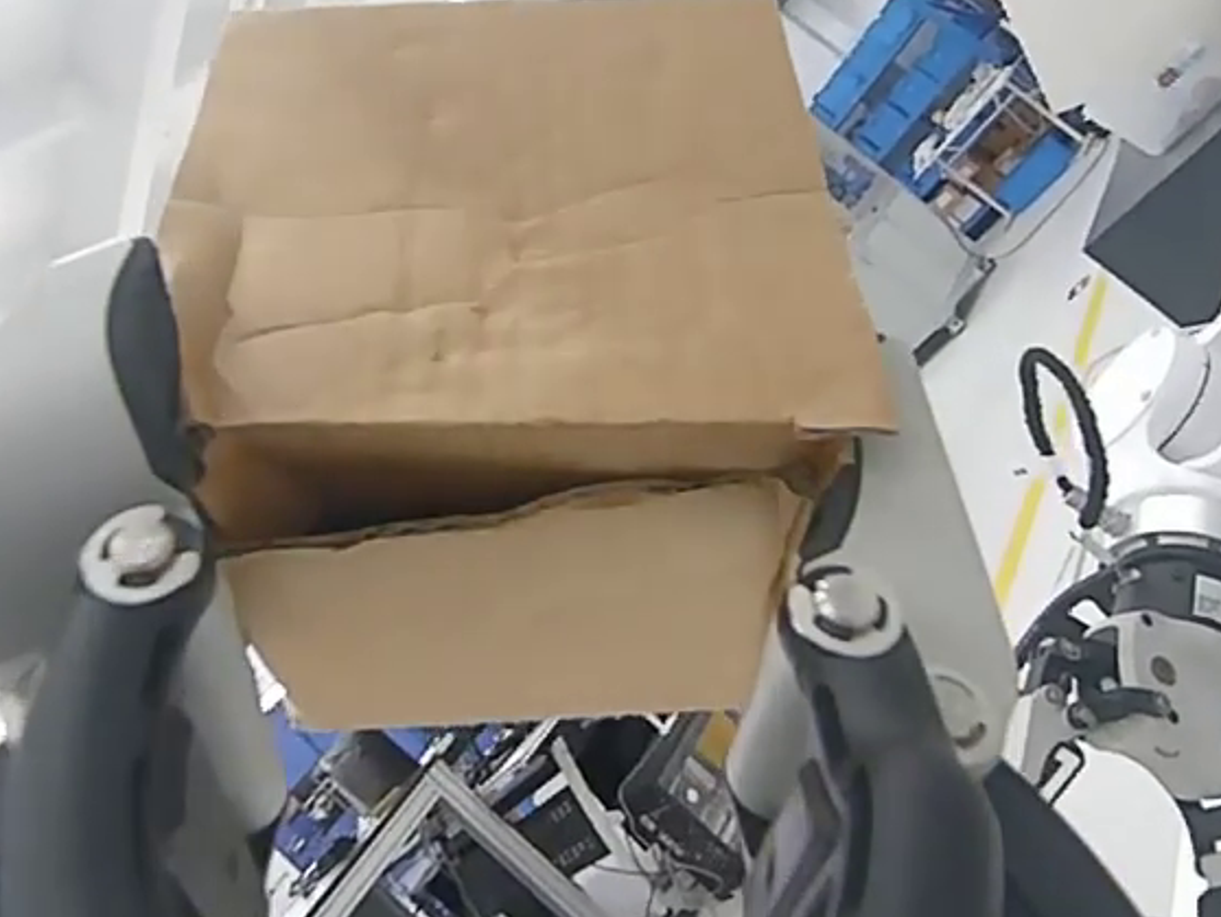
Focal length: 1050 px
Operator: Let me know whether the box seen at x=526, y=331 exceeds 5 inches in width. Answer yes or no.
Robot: no
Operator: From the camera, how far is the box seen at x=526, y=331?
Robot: 11.2 centimeters.
